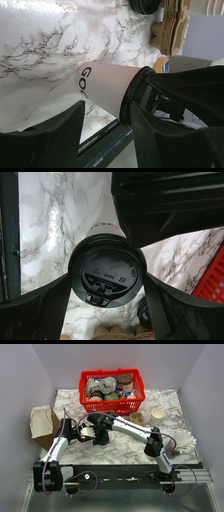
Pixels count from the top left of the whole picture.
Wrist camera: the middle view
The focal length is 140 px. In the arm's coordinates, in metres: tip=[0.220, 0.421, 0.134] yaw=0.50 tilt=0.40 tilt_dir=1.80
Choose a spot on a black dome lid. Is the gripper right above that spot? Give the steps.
Black dome lid: at (106, 273)
Going straight down, the gripper lands at: (107, 274)
Error right in the image ≈ -0.002 m
Error up in the image ≈ 0.005 m
Image right, in the arm's axes = (cos(yaw), sin(yaw)) = (cos(0.50), sin(0.50)) = (0.878, 0.479)
Image up, in the arm's axes = (-sin(yaw), cos(yaw)) = (-0.479, 0.878)
Move = error right * image right + error up * image up = -0.002 * (0.878, 0.479) + 0.005 * (-0.479, 0.878) = (-0.004, 0.003) m
New position = tip + move = (0.220, 0.421) + (-0.004, 0.003) = (0.216, 0.424) m
Distance to move = sqrt((-0.004)^2 + 0.003^2) = 0.005 m
Lined up (within 0.02 m)? 0.005 < 0.02, so yes
